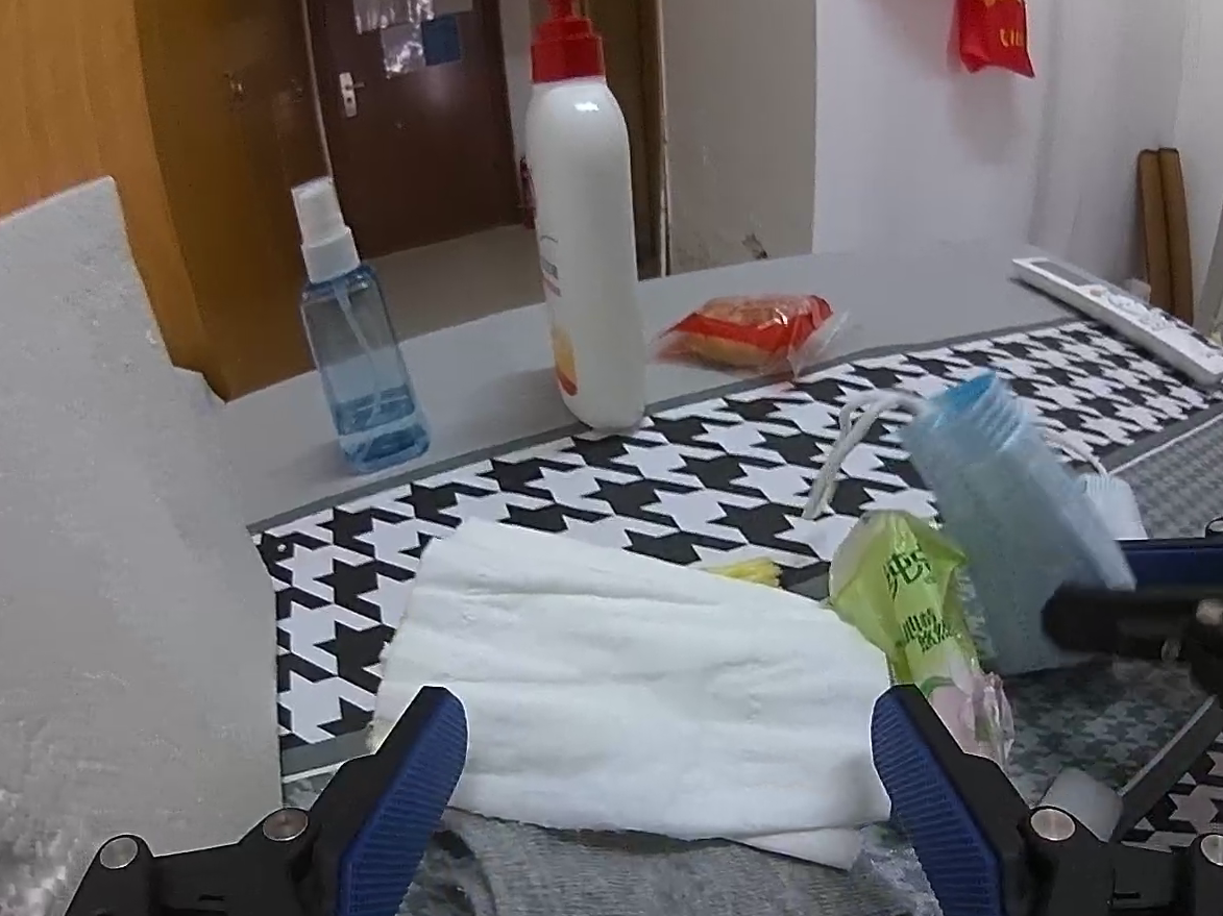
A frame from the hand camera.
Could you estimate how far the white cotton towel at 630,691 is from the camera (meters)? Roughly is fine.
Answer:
0.14 m
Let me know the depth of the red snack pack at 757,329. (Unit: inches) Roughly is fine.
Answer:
12 in
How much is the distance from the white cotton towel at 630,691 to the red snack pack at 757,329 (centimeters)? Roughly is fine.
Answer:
22 cm
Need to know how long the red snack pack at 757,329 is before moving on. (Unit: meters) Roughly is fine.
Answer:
0.09 m
